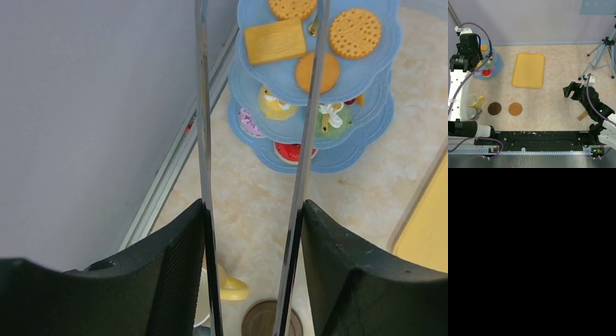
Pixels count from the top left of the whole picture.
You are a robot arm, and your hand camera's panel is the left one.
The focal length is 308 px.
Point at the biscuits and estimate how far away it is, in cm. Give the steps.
Location: (354, 32)
Opposite edges: (329, 33), (381, 33)
Size in the image = 381 - 329 = 52 px
Physical size ~ 4.6 cm
Distance = focal length * physical size / size in the image = 308 * 4.6 / 52 = 27.2 cm
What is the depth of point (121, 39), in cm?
35.5
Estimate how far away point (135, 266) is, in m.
0.07
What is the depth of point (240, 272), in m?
0.47
